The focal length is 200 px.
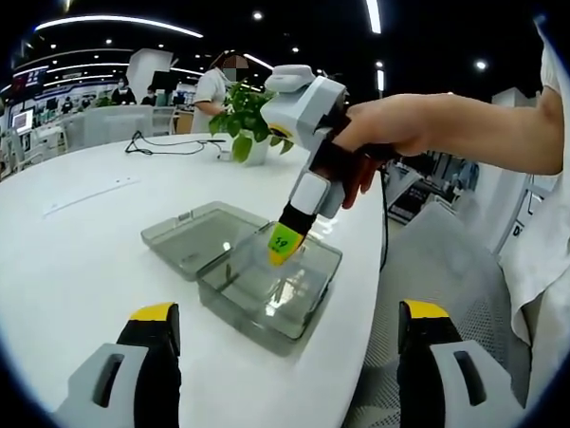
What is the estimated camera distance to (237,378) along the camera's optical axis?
5.06 inches

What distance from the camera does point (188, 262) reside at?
20.3 cm

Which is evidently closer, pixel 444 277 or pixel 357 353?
pixel 357 353

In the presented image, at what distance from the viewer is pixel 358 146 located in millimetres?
148

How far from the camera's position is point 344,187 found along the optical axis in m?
0.17

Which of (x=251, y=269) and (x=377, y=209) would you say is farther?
(x=377, y=209)

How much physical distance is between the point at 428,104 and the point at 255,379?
0.28 meters

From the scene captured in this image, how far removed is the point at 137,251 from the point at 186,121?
4.67 metres

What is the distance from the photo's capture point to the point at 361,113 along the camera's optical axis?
0.459 feet

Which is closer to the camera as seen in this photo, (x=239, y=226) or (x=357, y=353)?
(x=357, y=353)

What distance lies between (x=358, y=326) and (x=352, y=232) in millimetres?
251

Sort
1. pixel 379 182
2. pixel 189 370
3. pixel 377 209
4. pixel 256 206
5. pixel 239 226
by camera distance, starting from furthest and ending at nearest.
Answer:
pixel 379 182, pixel 377 209, pixel 256 206, pixel 239 226, pixel 189 370

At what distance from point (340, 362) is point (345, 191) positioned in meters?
0.18

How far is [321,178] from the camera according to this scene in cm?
14.8

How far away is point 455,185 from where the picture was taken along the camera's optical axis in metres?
2.02

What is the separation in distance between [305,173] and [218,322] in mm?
169

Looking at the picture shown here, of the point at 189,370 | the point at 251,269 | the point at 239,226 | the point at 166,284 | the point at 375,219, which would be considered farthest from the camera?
the point at 375,219

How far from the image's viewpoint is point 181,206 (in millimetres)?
357

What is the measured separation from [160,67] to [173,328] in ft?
19.18

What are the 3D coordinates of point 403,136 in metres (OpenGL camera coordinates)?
(0.099, 0.066, -0.137)

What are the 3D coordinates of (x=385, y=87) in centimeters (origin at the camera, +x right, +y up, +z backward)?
(247.2, 313.6, -376.4)

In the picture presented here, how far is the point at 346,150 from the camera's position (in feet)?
0.48

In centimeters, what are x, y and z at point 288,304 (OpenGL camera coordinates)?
(0.4, -10.8, -22.3)
